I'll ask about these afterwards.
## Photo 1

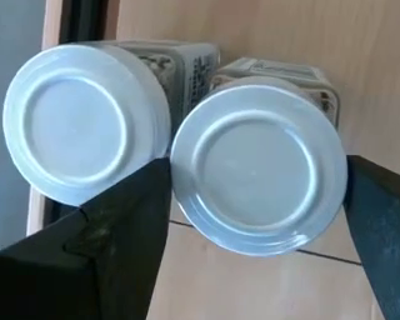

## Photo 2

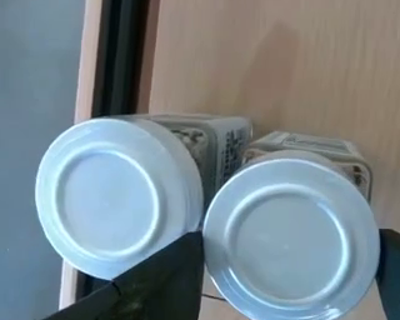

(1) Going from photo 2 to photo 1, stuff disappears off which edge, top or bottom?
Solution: Top
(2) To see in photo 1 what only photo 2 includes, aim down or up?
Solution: Up
